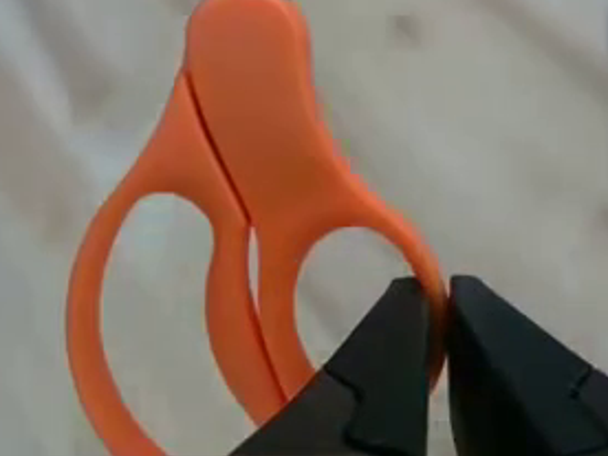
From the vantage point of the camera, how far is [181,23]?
1.303 ft

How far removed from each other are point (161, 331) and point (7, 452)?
0.088 metres

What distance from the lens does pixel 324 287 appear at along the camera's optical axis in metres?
0.328

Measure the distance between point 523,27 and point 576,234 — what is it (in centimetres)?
10.9

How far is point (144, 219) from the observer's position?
1.199 ft

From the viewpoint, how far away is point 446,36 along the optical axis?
349 mm

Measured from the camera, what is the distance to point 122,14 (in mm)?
411

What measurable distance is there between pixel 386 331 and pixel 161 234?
28.6cm

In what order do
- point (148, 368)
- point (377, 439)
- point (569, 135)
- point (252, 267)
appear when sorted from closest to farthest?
point (377, 439) → point (252, 267) → point (569, 135) → point (148, 368)

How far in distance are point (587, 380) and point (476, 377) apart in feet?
0.045

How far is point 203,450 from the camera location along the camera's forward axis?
1.054 feet

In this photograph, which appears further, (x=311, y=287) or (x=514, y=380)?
(x=311, y=287)

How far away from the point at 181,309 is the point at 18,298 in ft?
0.287

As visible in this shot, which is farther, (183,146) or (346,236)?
(346,236)

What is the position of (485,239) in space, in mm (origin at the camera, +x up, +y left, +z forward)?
(-5, -81, 313)

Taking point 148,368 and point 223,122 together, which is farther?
point 148,368

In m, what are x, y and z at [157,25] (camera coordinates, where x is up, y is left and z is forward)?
(0.112, 0.080, 0.402)

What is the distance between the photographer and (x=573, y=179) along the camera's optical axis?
30.9cm

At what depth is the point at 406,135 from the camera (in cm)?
33.9

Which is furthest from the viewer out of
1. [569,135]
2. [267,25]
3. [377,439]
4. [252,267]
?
[569,135]

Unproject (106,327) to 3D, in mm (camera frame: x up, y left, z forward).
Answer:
(-46, 91, 353)

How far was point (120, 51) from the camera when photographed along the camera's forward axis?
0.403 meters

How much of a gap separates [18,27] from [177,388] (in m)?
0.237
